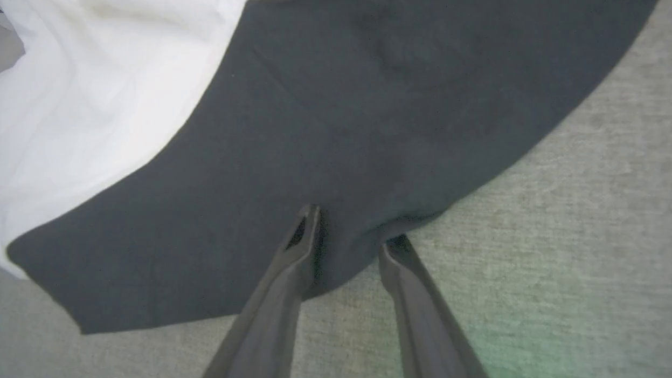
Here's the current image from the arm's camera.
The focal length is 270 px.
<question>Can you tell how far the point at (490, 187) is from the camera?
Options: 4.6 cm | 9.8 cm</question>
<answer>9.8 cm</answer>
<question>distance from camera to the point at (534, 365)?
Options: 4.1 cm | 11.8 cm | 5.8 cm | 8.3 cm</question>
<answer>8.3 cm</answer>
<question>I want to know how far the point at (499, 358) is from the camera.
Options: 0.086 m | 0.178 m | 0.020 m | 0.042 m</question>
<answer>0.086 m</answer>
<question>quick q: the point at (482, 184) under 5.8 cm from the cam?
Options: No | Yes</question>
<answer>No</answer>
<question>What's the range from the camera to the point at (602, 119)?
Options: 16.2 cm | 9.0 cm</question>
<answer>9.0 cm</answer>
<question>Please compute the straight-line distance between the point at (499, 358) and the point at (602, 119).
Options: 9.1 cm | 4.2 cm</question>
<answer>9.1 cm</answer>
